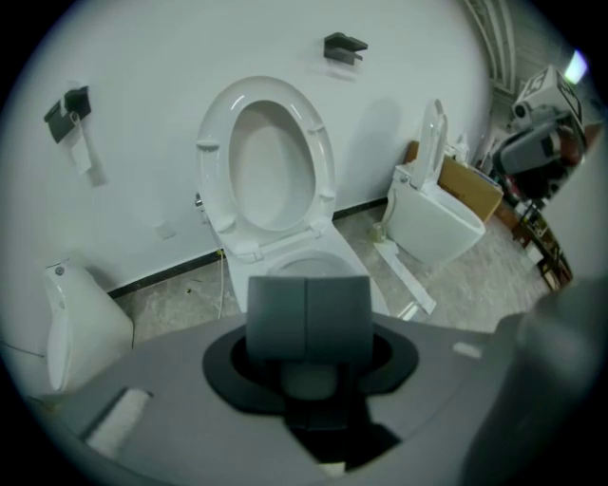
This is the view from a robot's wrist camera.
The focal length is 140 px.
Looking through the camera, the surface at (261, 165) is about 32.8 cm away.
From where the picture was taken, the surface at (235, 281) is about 35.9 cm away.
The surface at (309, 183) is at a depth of 36.7 cm.
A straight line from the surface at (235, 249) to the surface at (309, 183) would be 26.1 cm long.
